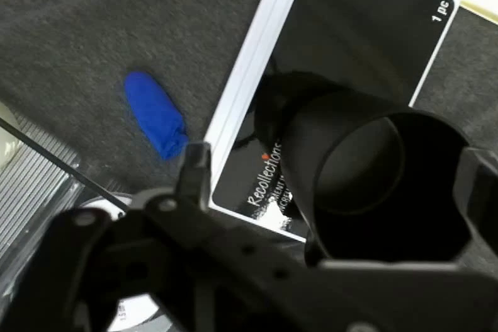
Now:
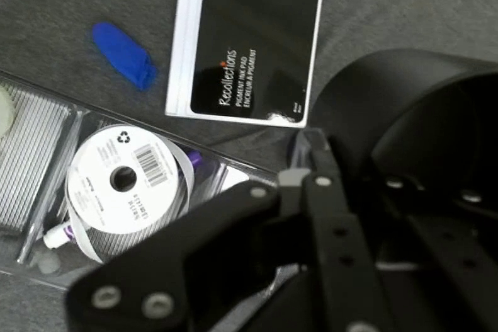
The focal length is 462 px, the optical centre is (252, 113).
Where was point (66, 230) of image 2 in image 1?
hidden
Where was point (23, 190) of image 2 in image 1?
[4, 234]
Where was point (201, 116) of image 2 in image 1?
[222, 210]
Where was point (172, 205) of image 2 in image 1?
[157, 310]
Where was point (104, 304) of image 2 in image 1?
on the gripper
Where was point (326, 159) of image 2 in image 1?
on the gripper
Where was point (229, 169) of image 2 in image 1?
hidden
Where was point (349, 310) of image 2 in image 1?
on the gripper
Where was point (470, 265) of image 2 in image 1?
on the gripper
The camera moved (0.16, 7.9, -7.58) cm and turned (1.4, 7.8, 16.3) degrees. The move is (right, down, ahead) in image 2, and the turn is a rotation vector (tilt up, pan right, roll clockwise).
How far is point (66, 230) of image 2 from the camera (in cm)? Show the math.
Match in image 1: hidden, so can't triangulate
Estimated depth: about 36.3 cm
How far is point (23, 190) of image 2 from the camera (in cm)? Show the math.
Match in image 1: (4, 234)
Lens distortion: small
Corrected for the turn = (4, 234) rotated by (-1.4, -7.8, -16.3) degrees = (-34, 337)
Disparity in y = 337 - 190 = 147 px
Pixels from centre = 337 - 113 = 224 px
Depth = (focal length * move down - pixels from centre * move ahead) / disparity = (462 * 7.9 - 224 * (-7.58)) / 147 = (3649.8 - (-1697.92)) / 147 = 5347.72 / 147 = 36.4 cm
